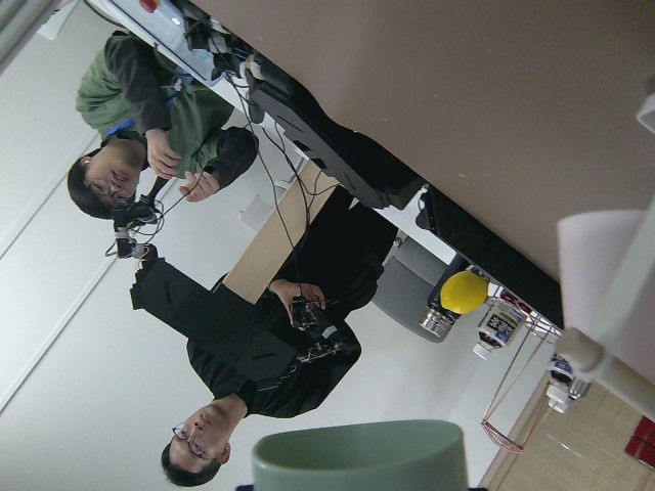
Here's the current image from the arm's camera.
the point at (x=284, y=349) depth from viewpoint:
1180 mm.
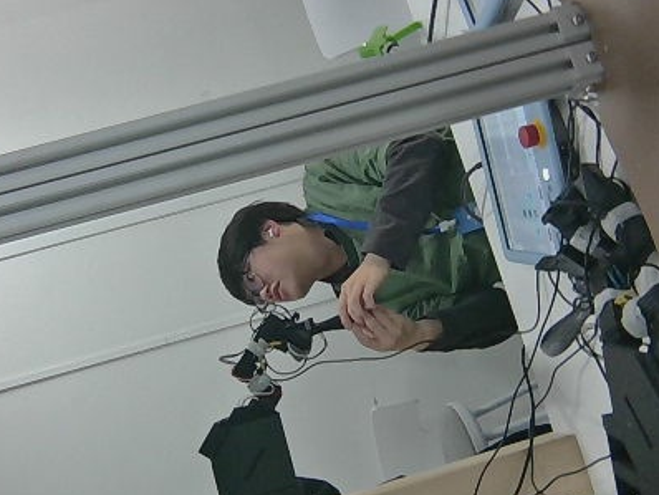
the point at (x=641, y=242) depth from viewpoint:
806 mm.
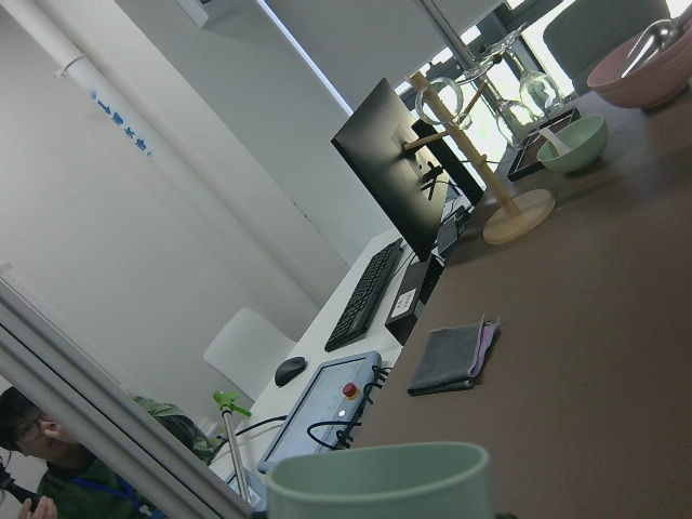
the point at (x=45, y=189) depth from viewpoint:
2334 mm.
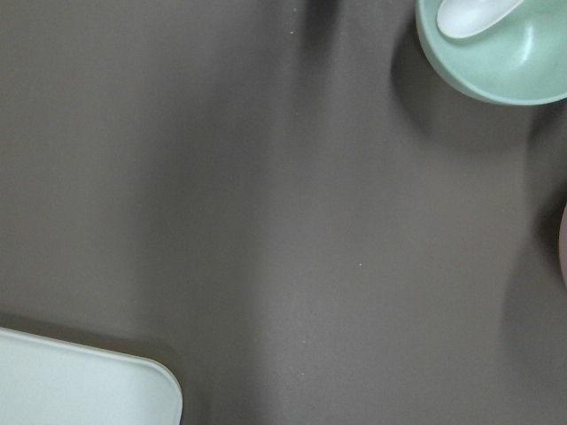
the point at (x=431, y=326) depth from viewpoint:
312 mm.
